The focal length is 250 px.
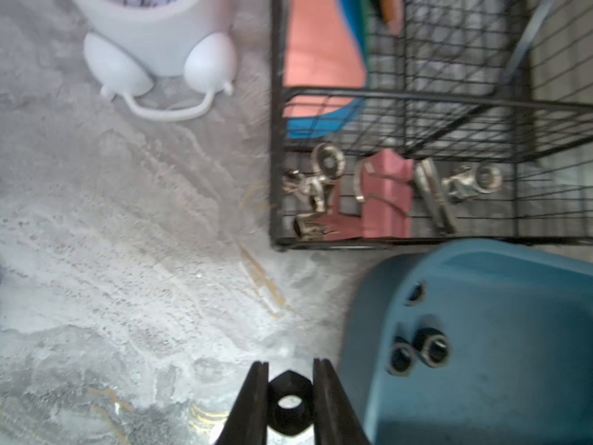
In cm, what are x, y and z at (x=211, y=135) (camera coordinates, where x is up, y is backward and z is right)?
(5.3, -16.1, -5.6)

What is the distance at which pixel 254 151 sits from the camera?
0.165 metres

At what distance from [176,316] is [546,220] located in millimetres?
272

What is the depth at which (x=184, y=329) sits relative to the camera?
0.153 m

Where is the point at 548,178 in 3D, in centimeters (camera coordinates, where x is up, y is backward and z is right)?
(3.1, -18.9, 18.6)

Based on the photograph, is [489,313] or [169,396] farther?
[489,313]

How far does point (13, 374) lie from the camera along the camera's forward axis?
5.38 inches

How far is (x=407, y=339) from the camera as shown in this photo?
0.566 ft

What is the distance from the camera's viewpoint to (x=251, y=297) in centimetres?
16.1

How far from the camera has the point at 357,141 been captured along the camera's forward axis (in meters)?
0.173

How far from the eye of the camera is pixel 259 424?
2.78 inches

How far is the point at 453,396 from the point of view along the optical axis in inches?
6.91

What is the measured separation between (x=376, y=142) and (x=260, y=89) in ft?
0.281

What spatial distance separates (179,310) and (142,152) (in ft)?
0.312

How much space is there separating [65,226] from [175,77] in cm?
10.8

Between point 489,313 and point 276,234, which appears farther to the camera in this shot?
point 489,313

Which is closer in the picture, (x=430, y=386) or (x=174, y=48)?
(x=174, y=48)
